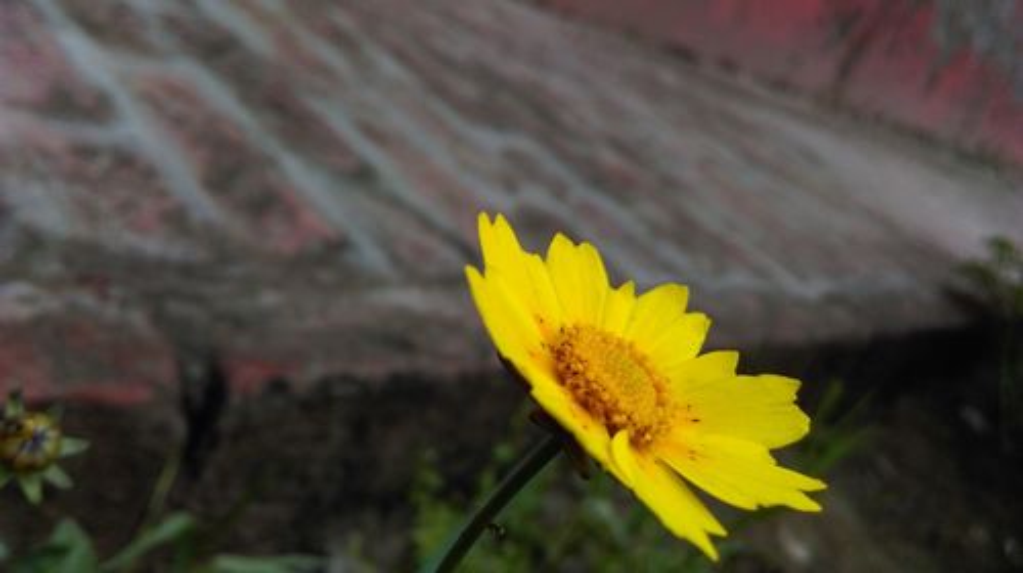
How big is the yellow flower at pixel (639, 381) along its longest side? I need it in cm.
4.9

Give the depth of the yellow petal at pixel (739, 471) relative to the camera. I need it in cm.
16.8

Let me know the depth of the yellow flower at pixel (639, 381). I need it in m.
0.178

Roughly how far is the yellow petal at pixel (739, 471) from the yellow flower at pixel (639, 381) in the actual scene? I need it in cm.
1.7

